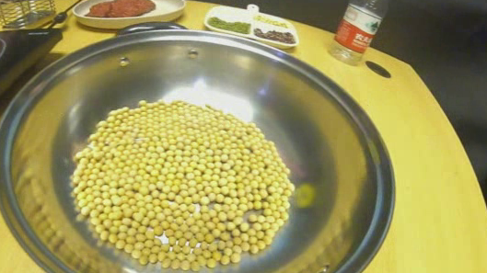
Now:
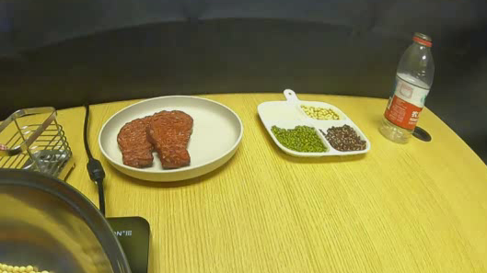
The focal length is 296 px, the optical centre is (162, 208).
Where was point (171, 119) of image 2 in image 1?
[136, 1]
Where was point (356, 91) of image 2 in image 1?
[325, 26]
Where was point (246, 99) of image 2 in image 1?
[210, 5]
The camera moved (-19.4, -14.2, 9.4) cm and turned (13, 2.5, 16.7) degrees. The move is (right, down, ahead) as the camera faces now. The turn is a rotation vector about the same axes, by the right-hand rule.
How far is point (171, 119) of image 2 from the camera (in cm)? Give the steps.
Same point in image 1: (136, 1)
Lens distortion: too large to triangulate
Estimated depth ~ 42.1 cm
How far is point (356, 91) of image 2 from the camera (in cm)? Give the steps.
Same point in image 1: (325, 26)
Lens distortion: too large to triangulate
Estimated depth ~ 48.1 cm
